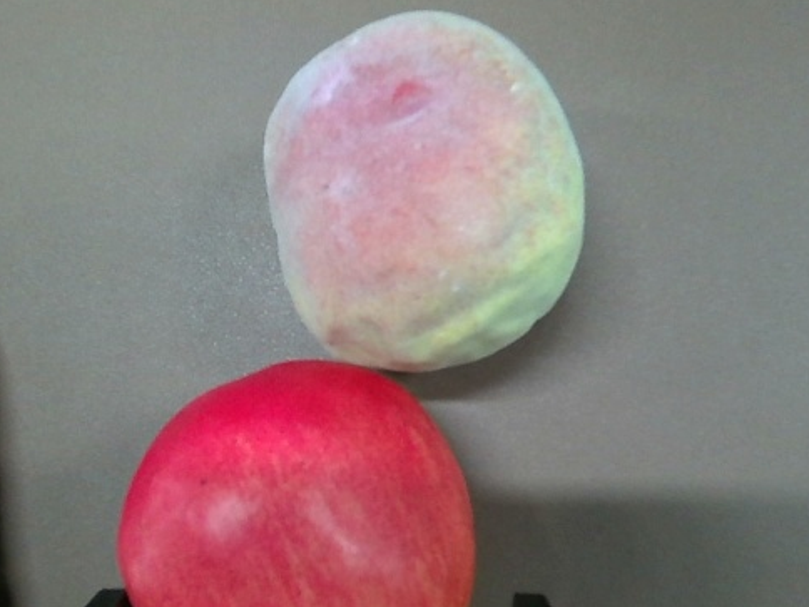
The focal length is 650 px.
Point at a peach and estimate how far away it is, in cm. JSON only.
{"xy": [427, 181], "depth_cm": 12.5}
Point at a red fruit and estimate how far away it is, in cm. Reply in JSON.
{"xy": [296, 535], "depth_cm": 11.9}
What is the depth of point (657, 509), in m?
0.178
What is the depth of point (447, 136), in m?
0.124
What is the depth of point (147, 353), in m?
0.200
